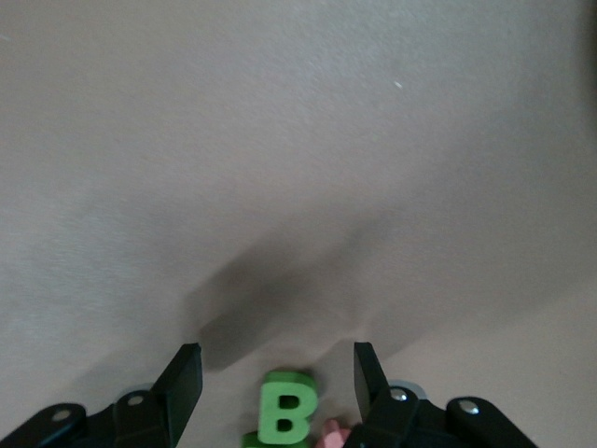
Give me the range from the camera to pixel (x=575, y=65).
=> about 14.6 centimeters
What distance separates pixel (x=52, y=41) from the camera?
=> about 13.4 centimeters
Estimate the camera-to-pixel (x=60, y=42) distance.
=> about 13.4 centimeters
